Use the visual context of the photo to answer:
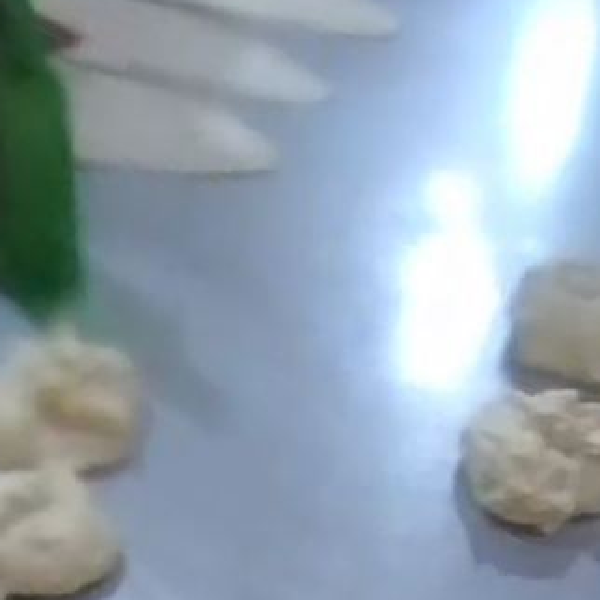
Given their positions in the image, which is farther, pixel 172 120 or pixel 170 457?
pixel 172 120

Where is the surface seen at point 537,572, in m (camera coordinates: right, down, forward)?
(0.147, 0.170, 0.794)

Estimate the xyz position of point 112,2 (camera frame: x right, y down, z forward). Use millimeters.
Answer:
(-204, -328, 1490)

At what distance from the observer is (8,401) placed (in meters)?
0.883

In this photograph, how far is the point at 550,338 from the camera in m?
0.930

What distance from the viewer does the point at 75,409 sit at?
2.871ft

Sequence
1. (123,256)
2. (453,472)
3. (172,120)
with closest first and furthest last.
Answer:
(453,472) → (123,256) → (172,120)

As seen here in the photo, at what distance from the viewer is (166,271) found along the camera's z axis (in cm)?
104.0

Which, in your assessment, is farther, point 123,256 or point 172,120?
point 172,120

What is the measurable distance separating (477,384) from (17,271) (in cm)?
37.3

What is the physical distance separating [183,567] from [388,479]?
0.503ft

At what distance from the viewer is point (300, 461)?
88.2cm

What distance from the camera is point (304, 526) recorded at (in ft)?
2.753

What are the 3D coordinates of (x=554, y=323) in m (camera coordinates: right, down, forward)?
(0.184, 0.017, 0.934)

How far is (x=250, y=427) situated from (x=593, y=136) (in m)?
0.692

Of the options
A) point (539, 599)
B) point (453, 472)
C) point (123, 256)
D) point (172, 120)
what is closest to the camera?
point (539, 599)

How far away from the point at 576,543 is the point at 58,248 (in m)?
0.461

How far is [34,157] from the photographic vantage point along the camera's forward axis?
100.3cm

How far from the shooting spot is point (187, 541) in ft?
2.709

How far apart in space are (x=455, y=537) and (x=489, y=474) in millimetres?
48

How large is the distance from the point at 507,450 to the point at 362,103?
0.760m

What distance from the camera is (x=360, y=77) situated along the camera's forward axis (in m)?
1.524

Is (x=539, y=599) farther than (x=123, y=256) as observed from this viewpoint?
No
